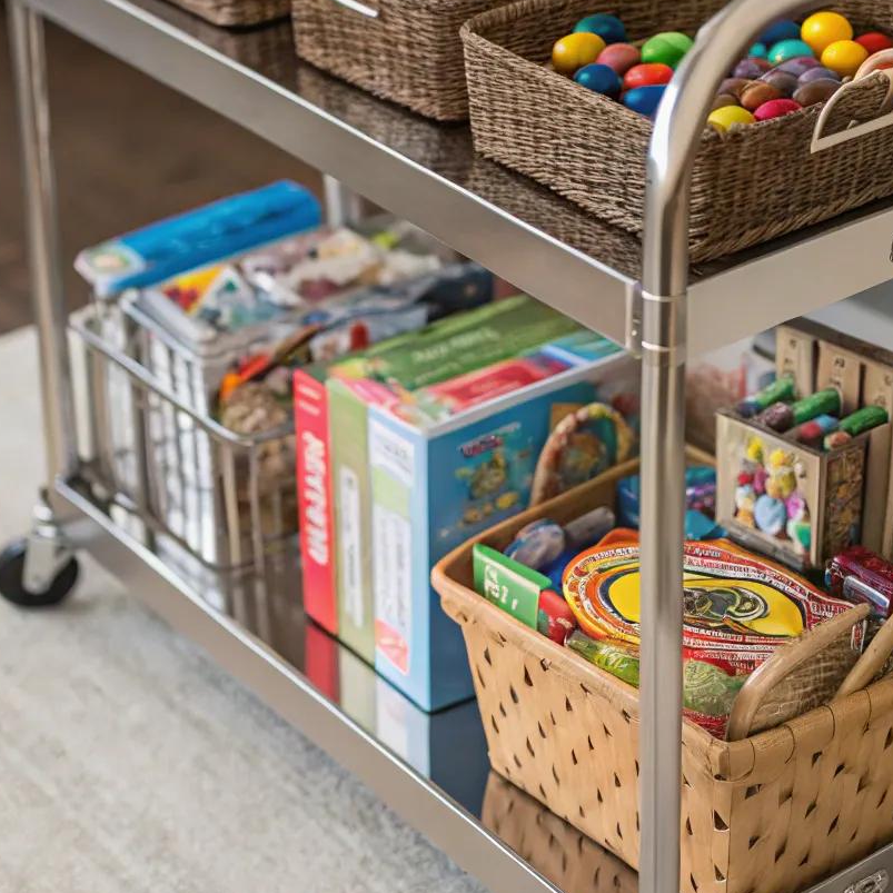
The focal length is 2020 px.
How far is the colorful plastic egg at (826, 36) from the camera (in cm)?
139.1
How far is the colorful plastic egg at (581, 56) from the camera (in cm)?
134.9
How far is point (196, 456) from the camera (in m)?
1.828
